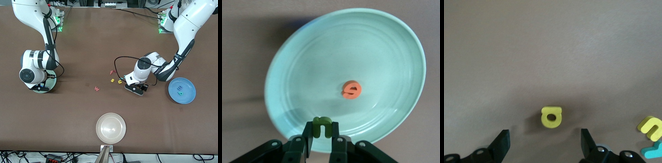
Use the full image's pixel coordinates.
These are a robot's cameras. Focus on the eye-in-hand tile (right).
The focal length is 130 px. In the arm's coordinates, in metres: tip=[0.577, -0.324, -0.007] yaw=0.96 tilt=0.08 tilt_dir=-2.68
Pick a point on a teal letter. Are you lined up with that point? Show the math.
Teal letter: at (653, 151)
Spot straight below the gripper: (545, 132)
Offset right in the picture ≈ 0.126 m
Offset up in the picture ≈ -0.019 m
Picture right, in the arm's axes = (cos(yaw), sin(yaw)) = (cos(0.96), sin(0.96)) = (0.574, 0.819)
Picture up, in the arm's axes = (-sin(yaw), cos(yaw)) = (-0.819, 0.574)
Move = offset right × picture right + offset up × picture up = 0.126 × (0.574, 0.819) + (-0.019) × (-0.819, 0.574) = (0.088, 0.092) m
Goal = tip + move = (0.577, -0.324) + (0.088, 0.092) = (0.665, -0.232) m
Length of the move = √(0.088² + 0.092²) = 0.127 m
Lined up (within 0.02 m)? 0.127 ≥ 0.02, so no
